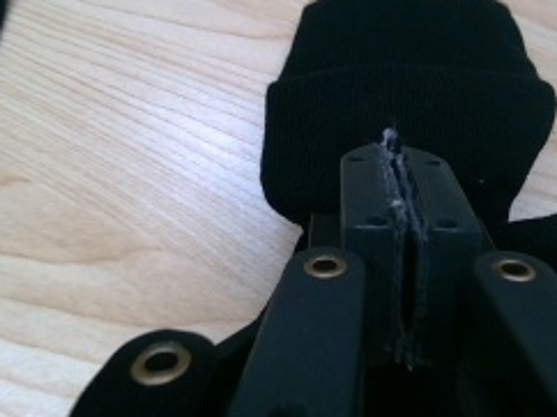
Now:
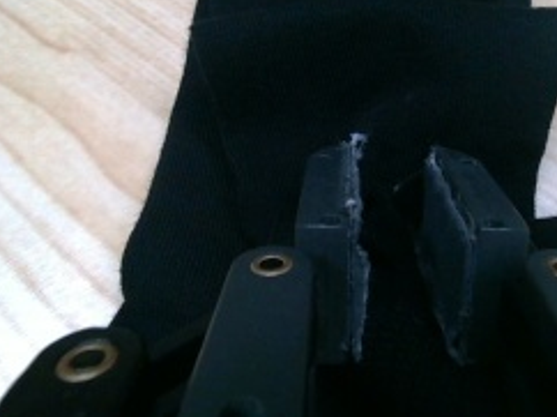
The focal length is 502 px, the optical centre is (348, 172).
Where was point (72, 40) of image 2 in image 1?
out of view
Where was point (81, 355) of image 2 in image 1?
on the gripper
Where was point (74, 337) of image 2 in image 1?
on the gripper
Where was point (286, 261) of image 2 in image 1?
on the gripper
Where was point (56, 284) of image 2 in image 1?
out of view
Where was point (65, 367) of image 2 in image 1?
on the gripper
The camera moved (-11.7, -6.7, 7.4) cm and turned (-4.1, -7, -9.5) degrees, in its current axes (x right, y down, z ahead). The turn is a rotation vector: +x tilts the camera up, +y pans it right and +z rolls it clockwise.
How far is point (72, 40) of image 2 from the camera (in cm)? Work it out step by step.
Same point in image 1: out of view, so can't triangulate
Estimated depth ≈ 13.6 cm
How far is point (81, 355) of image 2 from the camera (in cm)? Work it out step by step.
Same point in image 1: it moves with the camera, so can't triangulate
Estimated depth ≈ 6.0 cm
